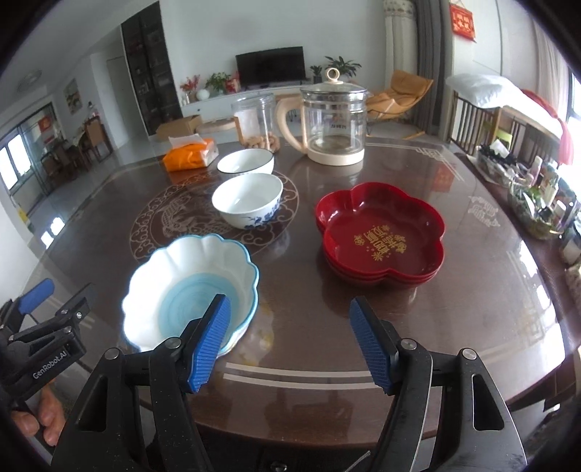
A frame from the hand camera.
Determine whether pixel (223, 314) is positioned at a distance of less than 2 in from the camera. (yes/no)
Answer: No
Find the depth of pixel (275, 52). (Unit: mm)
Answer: Depth: 2020 mm.
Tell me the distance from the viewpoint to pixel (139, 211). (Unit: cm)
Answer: 44 cm from the camera.
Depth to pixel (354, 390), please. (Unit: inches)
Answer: It's 7 in away.
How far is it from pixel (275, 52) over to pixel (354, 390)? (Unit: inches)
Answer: Somewhere around 120 in.
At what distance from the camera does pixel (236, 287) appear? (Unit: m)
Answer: 0.27 m from the camera.
